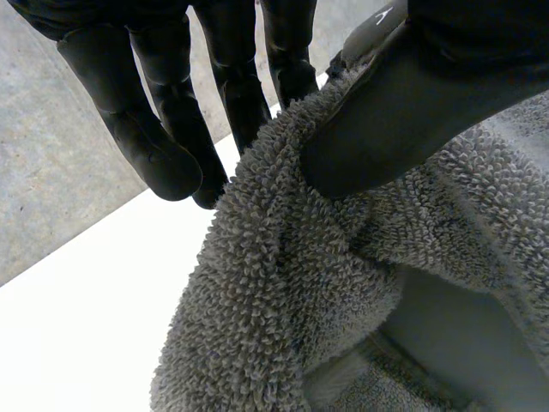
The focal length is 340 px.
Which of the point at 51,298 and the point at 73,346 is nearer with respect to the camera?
the point at 73,346

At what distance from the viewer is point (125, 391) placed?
0.377m

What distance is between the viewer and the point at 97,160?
2.235ft

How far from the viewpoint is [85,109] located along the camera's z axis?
0.651 meters

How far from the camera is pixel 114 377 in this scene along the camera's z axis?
39.6 cm

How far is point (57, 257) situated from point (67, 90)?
12.46 inches

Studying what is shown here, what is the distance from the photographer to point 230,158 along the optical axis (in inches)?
29.30

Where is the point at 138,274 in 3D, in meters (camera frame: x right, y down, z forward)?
(-0.220, 0.105, 0.540)

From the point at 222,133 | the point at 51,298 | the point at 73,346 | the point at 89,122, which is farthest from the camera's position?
the point at 222,133

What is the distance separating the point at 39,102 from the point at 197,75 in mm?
323

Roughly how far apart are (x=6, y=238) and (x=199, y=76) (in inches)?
20.04

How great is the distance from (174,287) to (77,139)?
37.9 cm

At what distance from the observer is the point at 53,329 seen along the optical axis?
482 millimetres

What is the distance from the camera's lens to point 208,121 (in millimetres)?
814

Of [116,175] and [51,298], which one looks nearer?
[51,298]

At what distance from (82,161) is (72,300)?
284 mm

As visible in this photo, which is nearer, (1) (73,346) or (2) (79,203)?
(1) (73,346)

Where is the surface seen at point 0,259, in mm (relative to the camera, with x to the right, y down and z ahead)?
(-508, 94, 616)

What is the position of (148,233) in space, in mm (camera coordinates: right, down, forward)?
(-232, 46, 617)

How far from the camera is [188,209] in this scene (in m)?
0.634

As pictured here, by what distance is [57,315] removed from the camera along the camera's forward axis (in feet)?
1.654

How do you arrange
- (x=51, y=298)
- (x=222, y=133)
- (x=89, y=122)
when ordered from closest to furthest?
(x=51, y=298), (x=89, y=122), (x=222, y=133)

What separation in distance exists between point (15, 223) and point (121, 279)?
0.262m
